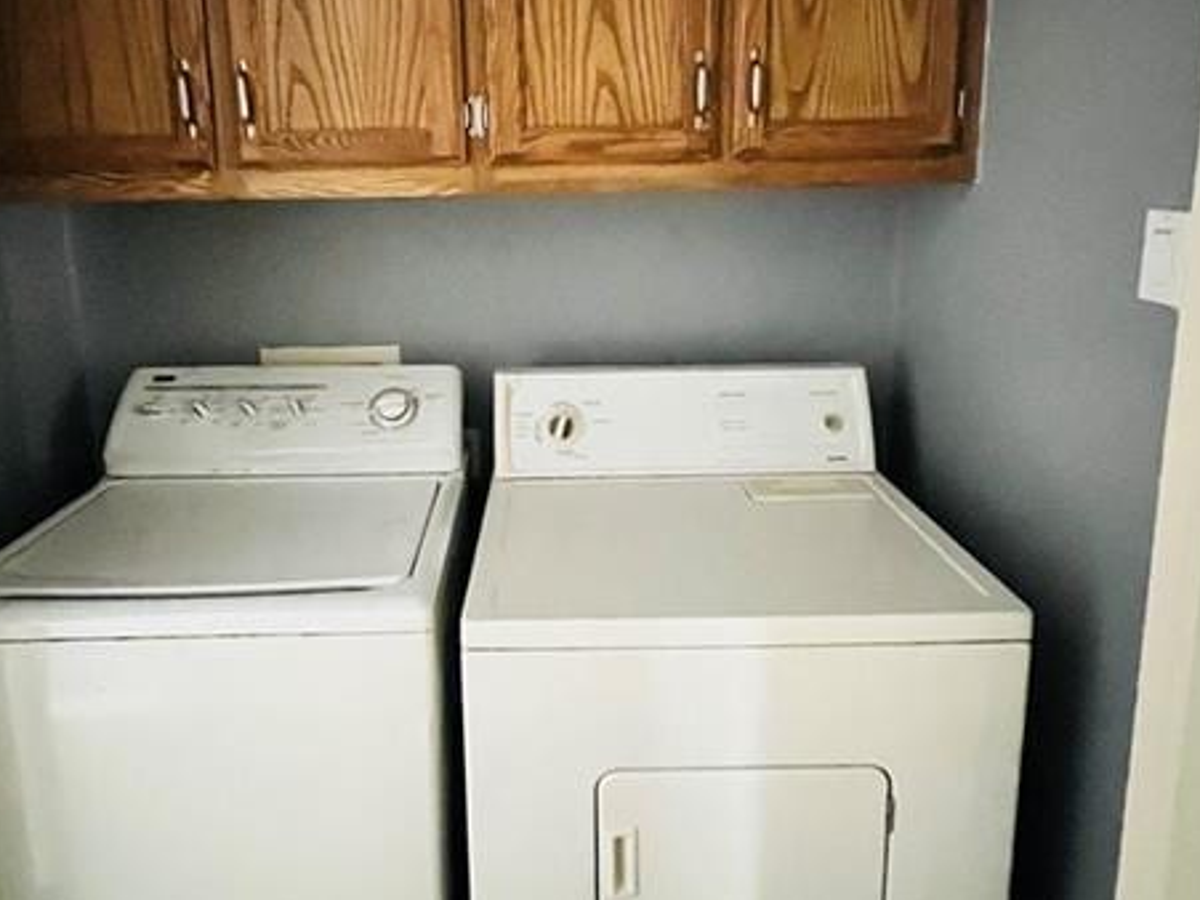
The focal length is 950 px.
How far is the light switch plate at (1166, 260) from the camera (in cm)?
121.1
